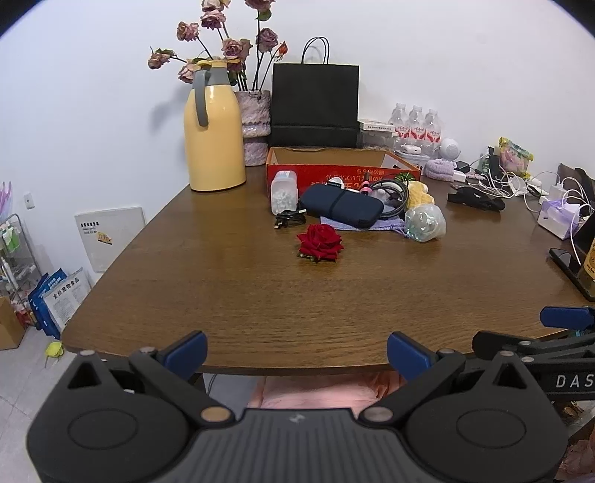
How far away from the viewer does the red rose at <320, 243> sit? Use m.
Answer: Around 0.344 metres
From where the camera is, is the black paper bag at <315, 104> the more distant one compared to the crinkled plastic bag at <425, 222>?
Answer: Yes
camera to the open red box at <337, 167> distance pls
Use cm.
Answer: Around 48.8 centimetres
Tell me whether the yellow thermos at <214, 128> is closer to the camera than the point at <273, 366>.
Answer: No
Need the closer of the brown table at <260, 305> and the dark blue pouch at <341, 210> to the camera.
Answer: The brown table
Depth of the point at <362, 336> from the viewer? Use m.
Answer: Around 0.250 metres
